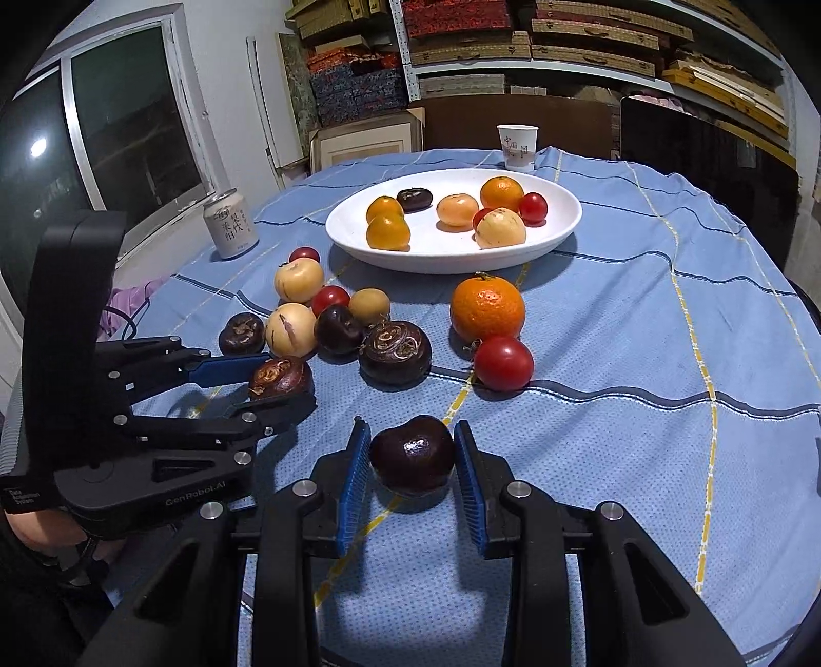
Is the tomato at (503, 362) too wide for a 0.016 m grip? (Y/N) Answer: Y
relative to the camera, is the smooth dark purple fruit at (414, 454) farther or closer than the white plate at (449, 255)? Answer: closer
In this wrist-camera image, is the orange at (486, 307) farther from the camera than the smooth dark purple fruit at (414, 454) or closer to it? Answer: farther
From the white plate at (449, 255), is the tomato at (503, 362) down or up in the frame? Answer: down
